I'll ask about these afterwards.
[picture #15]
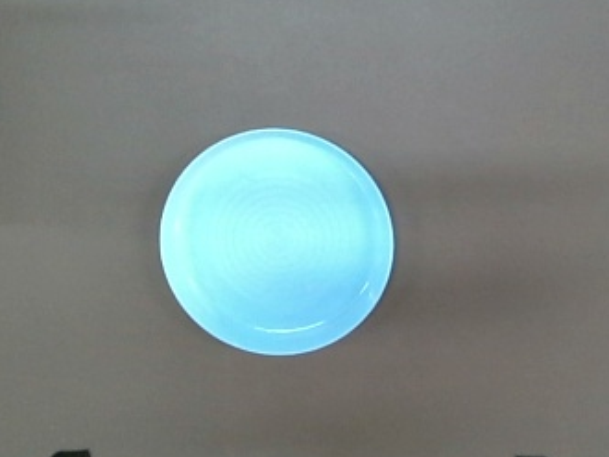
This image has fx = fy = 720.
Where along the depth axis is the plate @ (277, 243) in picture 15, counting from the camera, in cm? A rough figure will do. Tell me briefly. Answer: Depth: 59 cm.
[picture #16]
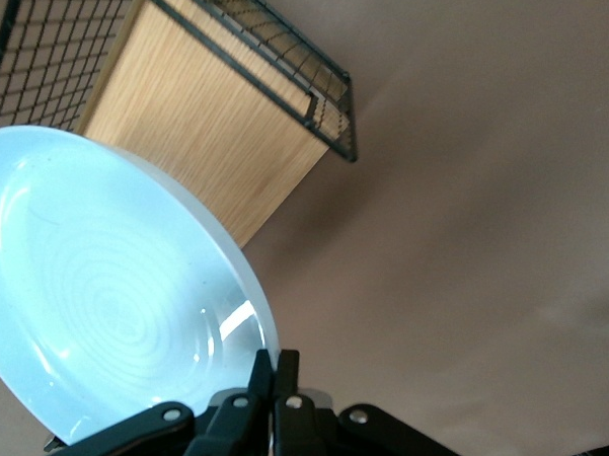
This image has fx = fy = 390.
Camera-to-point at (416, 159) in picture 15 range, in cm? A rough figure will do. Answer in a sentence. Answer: That's 57 cm.
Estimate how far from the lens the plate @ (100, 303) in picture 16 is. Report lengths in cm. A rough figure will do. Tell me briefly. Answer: Maybe 20 cm.
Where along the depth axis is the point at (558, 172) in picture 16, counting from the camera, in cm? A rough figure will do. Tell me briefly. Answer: Approximately 43 cm.
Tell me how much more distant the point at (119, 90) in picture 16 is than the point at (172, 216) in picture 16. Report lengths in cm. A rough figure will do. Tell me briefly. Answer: 12 cm farther.
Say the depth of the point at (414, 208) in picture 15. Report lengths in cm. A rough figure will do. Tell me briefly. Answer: 58 cm, roughly.
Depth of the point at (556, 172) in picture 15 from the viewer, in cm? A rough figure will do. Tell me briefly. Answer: Maybe 56 cm.
